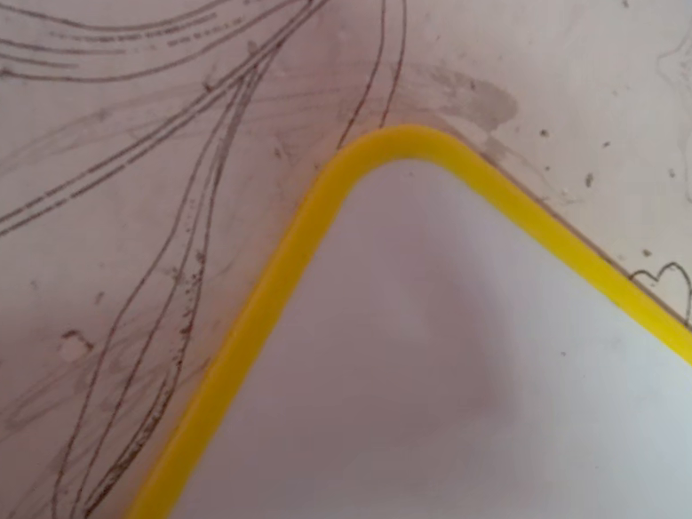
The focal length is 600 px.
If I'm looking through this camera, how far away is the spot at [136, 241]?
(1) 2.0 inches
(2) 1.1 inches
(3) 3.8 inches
(3) 3.8 inches
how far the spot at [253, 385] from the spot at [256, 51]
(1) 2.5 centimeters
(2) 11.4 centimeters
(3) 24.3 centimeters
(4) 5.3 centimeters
(4) 5.3 centimeters
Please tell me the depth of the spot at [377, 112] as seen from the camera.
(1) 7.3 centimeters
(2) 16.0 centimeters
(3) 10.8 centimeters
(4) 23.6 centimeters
(3) 10.8 centimeters
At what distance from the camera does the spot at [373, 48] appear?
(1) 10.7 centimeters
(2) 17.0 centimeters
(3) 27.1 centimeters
(1) 10.7 centimeters
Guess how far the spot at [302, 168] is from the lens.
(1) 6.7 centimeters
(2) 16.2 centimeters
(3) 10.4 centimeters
(3) 10.4 centimeters
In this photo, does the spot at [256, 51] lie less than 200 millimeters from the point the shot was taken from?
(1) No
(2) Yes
(2) Yes
